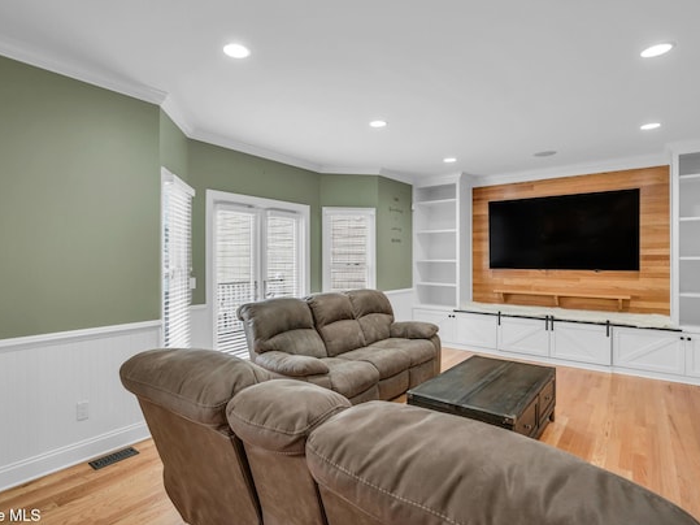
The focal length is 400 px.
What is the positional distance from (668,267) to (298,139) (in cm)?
471

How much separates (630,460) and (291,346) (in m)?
2.62

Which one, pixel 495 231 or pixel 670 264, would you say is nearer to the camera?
pixel 670 264

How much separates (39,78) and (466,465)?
3155mm

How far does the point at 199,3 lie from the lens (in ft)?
6.47

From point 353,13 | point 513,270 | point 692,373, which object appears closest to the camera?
point 353,13

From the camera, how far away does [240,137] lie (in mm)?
4126

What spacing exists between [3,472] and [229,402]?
2.21m

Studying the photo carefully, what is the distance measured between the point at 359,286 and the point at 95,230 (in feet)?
11.5

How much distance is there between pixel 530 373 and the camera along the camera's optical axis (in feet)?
10.8

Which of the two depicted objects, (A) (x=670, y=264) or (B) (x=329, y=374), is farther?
(A) (x=670, y=264)

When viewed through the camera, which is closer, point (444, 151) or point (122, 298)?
point (122, 298)

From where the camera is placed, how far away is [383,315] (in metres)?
4.69

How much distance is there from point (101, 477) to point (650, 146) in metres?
6.02

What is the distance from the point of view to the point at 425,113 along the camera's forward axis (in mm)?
3547

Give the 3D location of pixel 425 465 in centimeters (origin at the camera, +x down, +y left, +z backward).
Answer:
(37, -14, -73)

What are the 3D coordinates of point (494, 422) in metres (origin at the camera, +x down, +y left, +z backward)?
(1.00, -0.89, -2.50)

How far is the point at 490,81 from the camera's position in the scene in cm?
289

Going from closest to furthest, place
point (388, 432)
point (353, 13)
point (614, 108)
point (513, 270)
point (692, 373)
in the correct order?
point (388, 432), point (353, 13), point (614, 108), point (692, 373), point (513, 270)

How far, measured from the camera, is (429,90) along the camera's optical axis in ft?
9.96

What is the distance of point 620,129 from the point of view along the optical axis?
3991 mm

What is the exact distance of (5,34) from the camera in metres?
2.23

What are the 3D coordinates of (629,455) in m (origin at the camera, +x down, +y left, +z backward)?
(1.36, -1.96, -2.86)
